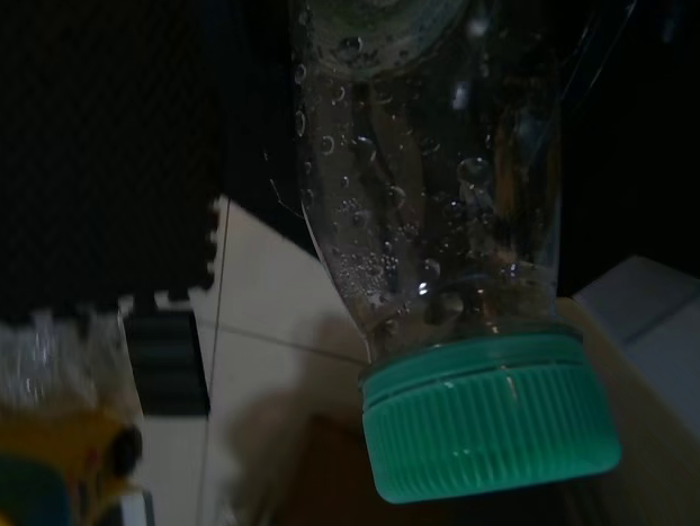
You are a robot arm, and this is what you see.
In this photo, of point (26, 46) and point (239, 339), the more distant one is point (239, 339).
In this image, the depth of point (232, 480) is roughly 34.2 inches.
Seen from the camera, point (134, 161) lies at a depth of 23.7 inches.
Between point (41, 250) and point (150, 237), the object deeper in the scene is point (150, 237).
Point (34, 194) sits 21.0 inches from the camera.
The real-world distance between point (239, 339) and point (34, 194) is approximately 15.3 inches.
